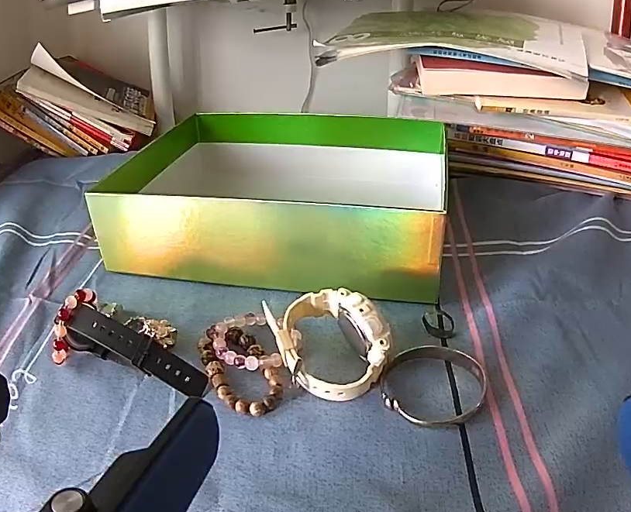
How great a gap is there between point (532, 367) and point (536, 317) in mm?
46

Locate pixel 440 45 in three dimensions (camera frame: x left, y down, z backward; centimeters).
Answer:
(-10.2, -18.6, -37.8)

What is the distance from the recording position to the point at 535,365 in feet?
0.87

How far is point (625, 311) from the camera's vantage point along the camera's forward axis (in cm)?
29.4

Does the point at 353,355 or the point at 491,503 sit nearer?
the point at 491,503

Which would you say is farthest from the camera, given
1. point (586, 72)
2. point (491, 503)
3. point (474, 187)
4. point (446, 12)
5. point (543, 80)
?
point (446, 12)

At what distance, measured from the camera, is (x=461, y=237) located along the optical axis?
39.5 cm

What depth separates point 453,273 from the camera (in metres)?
0.35

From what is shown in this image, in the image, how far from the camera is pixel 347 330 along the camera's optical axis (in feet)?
0.92

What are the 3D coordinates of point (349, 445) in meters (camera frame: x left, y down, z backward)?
(-0.014, 0.098, -0.233)

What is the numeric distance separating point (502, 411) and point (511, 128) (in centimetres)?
29.9

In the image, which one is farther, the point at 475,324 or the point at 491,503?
the point at 475,324

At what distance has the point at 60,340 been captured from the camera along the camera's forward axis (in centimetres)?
27.5

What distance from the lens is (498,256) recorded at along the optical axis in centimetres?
36.7

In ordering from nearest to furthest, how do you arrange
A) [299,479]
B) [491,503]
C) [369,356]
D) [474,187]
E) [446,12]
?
1. [491,503]
2. [299,479]
3. [369,356]
4. [474,187]
5. [446,12]

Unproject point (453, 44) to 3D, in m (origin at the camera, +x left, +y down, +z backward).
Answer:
(-0.113, -0.186, -0.375)

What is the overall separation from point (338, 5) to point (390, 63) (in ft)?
0.41

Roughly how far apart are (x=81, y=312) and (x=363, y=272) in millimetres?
190

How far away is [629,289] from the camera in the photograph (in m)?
0.32

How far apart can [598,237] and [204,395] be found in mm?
334

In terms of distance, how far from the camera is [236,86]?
704 millimetres

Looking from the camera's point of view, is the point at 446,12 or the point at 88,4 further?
the point at 446,12

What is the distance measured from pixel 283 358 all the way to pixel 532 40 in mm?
367
